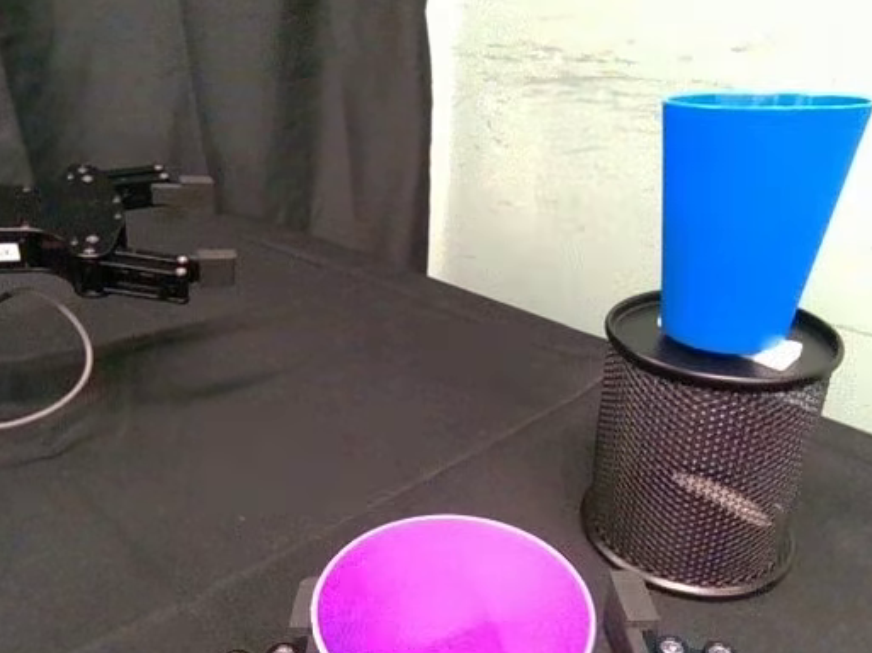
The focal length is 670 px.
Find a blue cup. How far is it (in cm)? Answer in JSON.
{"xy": [758, 227], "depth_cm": 20.7}
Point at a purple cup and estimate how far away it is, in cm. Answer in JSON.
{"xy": [451, 624], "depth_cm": 16.7}
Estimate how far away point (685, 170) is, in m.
0.216
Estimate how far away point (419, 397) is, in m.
0.416
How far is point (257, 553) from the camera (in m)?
0.285
